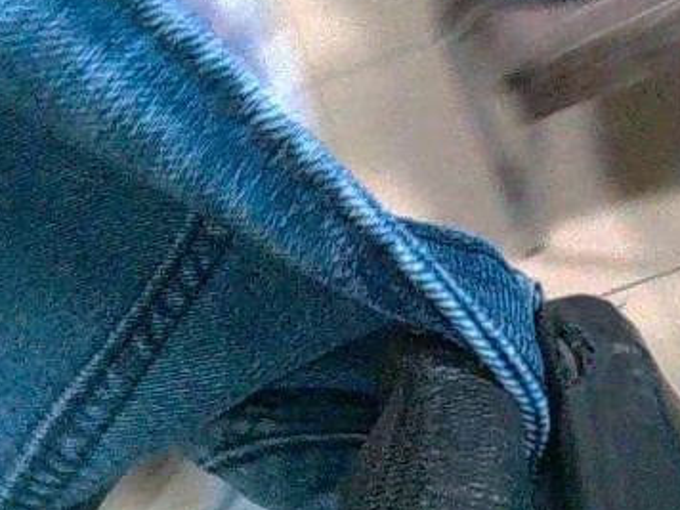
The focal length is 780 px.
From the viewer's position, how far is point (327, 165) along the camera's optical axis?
7.0 centimetres

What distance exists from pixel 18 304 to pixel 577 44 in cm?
70.3

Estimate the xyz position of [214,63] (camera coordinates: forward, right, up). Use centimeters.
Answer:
(6.9, -1.0, 1.6)

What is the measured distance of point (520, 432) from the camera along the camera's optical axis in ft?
0.220

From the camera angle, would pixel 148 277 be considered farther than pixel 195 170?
Yes

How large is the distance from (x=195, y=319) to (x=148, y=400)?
18mm

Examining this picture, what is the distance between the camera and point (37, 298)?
12.1cm

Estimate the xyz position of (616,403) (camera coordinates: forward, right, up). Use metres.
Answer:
(0.066, 0.025, -0.013)

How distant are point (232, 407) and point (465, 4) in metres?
0.857

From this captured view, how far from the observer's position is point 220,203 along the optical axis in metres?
0.073

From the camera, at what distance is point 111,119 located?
71 millimetres

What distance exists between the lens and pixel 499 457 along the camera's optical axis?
0.063m

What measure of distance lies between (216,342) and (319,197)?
0.047 meters

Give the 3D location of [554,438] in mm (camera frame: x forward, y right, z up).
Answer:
(69, 20, -17)

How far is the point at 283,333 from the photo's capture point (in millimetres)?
103

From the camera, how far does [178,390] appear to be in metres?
0.118

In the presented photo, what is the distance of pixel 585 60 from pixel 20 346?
0.720 metres

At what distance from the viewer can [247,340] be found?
108 mm

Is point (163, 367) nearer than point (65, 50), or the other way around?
point (65, 50)

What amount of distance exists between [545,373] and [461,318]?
1.0 centimetres

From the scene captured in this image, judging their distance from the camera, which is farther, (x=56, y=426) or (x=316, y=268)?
(x=56, y=426)
